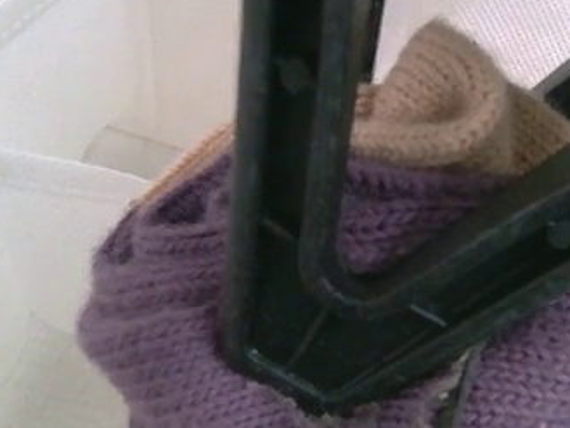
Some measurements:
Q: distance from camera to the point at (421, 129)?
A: 7.4 cm
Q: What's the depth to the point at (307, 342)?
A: 6.1 cm
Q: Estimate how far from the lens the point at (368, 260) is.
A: 6.5 cm
